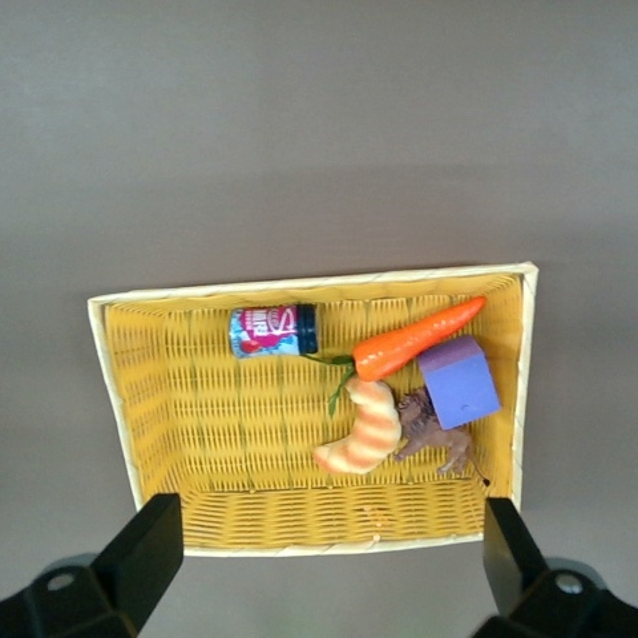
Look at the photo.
70 cm wide hole, the basket pass or not
(yes/no)
Answer:
yes
distance the striped croissant toy located at (359,452) and the basket located at (219,431)
Answer:
15.3 cm
